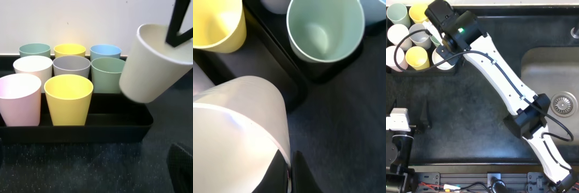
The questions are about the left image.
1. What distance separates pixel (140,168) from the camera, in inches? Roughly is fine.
10 inches
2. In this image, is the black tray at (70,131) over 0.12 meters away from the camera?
yes
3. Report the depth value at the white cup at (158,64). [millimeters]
181 millimeters
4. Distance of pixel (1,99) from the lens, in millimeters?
225 millimeters
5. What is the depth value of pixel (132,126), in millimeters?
266 millimeters
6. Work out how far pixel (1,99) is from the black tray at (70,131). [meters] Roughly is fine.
0.11 meters
